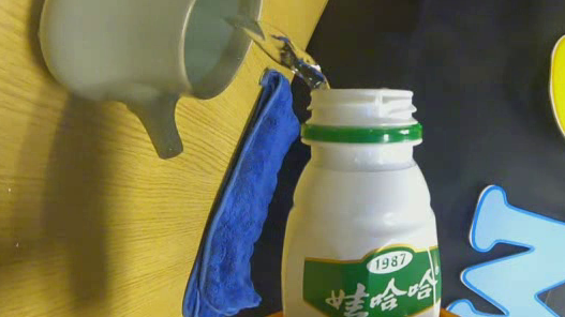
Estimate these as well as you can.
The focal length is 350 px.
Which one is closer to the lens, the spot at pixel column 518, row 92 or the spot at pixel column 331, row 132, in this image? the spot at pixel column 331, row 132
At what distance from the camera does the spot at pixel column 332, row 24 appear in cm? 48.1 cm
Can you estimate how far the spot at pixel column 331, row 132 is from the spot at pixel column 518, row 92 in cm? 45.5 cm
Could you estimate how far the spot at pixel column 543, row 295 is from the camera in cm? 35.4 cm
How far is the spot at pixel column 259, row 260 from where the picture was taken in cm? 44.9 cm
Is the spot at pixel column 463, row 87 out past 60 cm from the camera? no
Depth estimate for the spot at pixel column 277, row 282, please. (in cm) 43.8 cm
